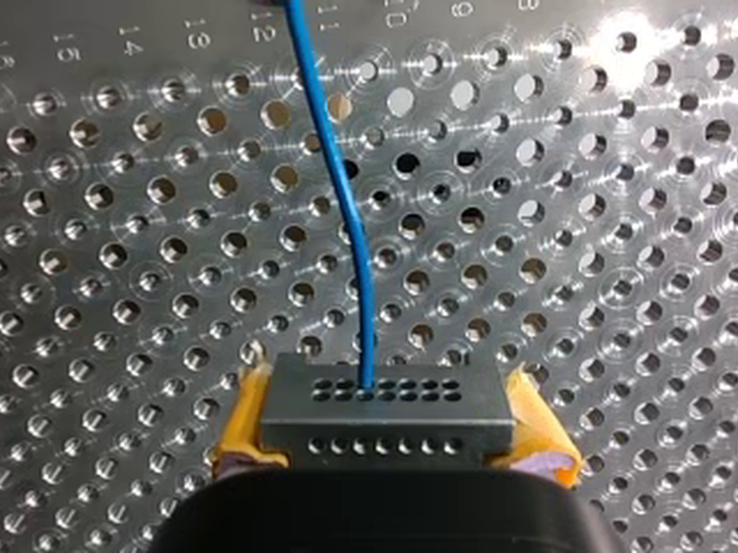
Check whether the black connector @ (386,418) lies at a greater depth than the spot at pixel (139,268). Answer: no
The spot at pixel (109,422) is how far from the camera? Answer: Looks like 0.253 metres.
Tell me how far it is between the black connector @ (386,418) and the spot at pixel (19,220). Answer: Estimated: 0.168 metres.
Compute the depth of the spot at pixel (340,72) in camera coordinates. Answer: The camera is 0.217 metres from the spot at pixel (340,72).
What depth would a depth sensor at the camera report for the spot at pixel (91,349)? Answer: 0.244 metres or so.
